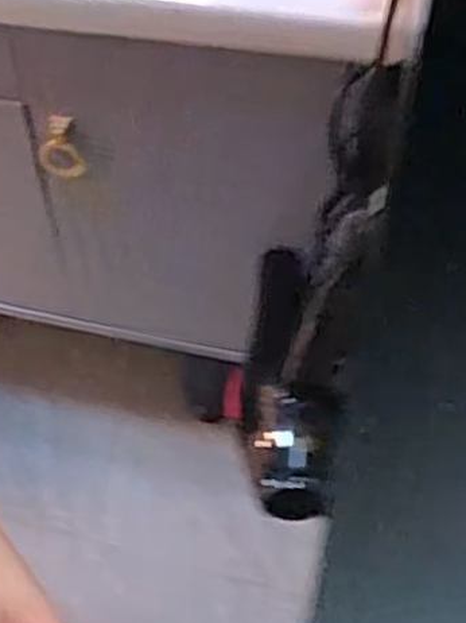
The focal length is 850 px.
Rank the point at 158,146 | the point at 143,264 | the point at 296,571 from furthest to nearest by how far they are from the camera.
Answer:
1. the point at 296,571
2. the point at 143,264
3. the point at 158,146

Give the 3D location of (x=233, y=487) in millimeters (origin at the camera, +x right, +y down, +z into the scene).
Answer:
(-2, 221, 1171)

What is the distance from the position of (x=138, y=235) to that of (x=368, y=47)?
36.6 centimetres

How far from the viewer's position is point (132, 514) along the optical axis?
1.17 meters

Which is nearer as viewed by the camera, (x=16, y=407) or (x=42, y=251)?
(x=42, y=251)

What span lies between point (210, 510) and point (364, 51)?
2.416ft

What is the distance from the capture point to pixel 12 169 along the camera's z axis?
0.81 m

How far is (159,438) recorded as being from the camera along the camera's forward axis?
1203 mm

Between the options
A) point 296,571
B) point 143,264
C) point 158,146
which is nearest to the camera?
point 158,146

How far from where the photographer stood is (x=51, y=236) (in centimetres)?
89.9

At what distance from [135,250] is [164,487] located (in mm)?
412

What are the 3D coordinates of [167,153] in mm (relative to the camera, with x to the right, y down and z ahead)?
(-57, -141, 744)

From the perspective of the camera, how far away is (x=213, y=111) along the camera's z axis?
67.7cm

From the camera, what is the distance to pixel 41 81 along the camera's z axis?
2.262 ft

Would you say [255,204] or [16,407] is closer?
[255,204]

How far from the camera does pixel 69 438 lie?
3.957 feet

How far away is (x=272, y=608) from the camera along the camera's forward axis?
3.623ft

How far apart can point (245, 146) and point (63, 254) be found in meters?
0.29

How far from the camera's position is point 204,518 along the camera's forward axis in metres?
1.16

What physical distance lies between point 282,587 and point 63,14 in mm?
767

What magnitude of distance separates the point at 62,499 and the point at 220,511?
0.21m

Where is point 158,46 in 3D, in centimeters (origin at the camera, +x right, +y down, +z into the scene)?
(-5.5, -19.7, 61.0)
